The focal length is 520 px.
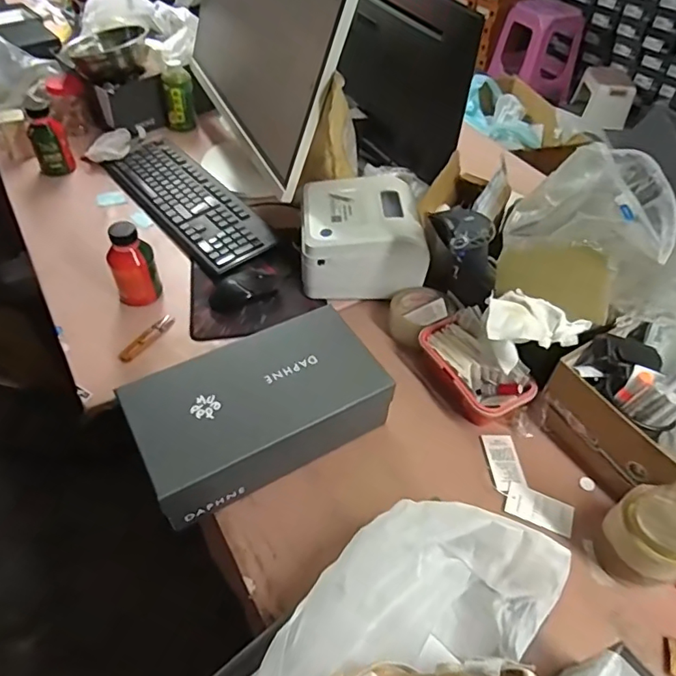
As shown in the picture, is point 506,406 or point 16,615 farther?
point 16,615

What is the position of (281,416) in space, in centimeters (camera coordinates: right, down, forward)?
(-6.8, 9.4, 62.4)

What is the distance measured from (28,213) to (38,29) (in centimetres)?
109.8

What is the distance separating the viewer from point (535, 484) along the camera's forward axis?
669mm

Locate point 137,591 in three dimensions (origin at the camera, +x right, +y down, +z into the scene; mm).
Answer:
(-483, 611, 1255)

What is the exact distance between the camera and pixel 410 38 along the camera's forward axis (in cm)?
85.2

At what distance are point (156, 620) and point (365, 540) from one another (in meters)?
0.983

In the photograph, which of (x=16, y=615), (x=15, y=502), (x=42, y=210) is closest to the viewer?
(x=42, y=210)

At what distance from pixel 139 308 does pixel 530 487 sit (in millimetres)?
629

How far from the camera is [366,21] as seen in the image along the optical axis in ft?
3.000

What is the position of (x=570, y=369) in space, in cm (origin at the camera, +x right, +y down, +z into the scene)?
(29.4, 4.0, 66.0)

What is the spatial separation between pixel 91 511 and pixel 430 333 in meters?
1.123

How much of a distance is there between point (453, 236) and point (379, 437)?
28.1cm

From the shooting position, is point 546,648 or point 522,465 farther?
point 522,465

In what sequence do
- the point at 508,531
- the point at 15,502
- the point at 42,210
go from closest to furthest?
1. the point at 508,531
2. the point at 42,210
3. the point at 15,502

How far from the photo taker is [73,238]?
90.9 centimetres

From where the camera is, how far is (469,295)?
79.4 cm

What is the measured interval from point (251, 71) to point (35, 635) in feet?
4.330

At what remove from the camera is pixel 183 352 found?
0.776 metres

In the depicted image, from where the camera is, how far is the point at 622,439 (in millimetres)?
626

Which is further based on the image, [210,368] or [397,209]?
[397,209]

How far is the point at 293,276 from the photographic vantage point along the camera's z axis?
0.877 meters

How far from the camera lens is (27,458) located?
147.1 cm
